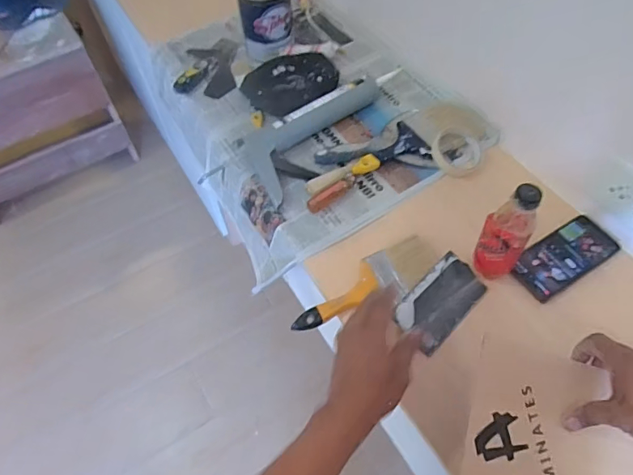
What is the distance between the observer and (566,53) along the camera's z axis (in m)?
0.69

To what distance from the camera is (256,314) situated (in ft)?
4.87

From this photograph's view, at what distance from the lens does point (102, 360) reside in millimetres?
1555

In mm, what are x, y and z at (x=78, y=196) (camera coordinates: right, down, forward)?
(-965, -166, 1857)

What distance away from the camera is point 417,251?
2.287 feet

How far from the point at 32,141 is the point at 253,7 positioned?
1120mm

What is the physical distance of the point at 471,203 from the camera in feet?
2.50

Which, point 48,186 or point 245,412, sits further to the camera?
point 48,186

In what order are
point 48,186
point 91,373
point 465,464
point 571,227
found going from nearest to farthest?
point 465,464
point 571,227
point 91,373
point 48,186

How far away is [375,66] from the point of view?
930mm

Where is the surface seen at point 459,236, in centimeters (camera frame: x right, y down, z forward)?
(22.6, -0.2, 72.5)

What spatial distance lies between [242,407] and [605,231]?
106.9 cm

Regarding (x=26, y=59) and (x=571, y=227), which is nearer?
(x=571, y=227)

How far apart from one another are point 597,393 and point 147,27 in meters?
1.38

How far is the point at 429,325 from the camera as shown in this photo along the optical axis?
25.14 inches

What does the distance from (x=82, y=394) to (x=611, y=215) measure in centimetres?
153.4

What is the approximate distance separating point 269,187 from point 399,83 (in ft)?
1.20

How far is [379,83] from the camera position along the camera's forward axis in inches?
35.37

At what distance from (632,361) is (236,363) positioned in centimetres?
117.3

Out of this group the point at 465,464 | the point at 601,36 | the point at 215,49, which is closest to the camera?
the point at 465,464

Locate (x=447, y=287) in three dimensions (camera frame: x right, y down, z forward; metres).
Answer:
(0.187, 0.071, 0.657)

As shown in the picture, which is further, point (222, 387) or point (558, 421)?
point (222, 387)

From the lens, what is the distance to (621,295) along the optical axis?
66.1 cm
